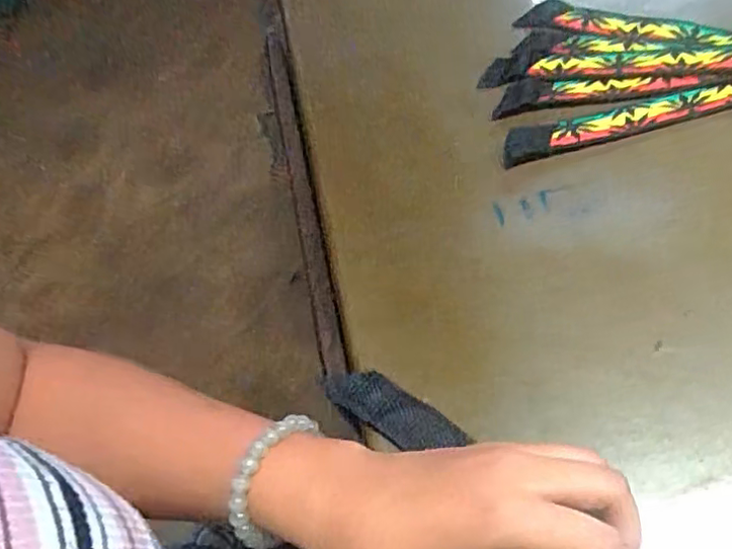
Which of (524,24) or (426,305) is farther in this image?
(524,24)

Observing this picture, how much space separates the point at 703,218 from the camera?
32.1cm

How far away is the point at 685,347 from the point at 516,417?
9.5 centimetres

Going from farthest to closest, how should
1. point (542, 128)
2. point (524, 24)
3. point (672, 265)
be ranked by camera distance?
point (524, 24) > point (542, 128) > point (672, 265)

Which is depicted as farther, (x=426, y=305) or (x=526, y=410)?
(x=426, y=305)

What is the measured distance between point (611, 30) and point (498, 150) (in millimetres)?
145

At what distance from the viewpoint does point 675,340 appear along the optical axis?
298mm

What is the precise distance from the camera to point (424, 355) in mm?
339

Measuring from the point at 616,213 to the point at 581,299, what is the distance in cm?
6.2

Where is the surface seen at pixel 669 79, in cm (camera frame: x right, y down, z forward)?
(20.6, -13.3, 39.1)

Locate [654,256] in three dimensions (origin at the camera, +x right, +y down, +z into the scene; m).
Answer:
(0.159, -0.010, 0.319)

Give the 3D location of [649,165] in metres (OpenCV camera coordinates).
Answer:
(0.175, -0.068, 0.360)

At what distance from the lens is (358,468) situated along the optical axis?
0.273 metres

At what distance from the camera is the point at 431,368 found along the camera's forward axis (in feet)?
1.095

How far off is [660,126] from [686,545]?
0.258 m

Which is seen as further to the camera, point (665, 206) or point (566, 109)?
point (566, 109)

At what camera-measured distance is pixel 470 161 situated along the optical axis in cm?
37.9

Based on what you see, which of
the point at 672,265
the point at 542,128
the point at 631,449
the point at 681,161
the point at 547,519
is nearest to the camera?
the point at 547,519

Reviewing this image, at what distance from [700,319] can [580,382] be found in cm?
7.2

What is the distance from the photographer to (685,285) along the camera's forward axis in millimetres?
307

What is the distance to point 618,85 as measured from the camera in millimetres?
402

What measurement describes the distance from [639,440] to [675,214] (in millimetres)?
132

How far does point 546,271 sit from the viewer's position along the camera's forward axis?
33.4cm
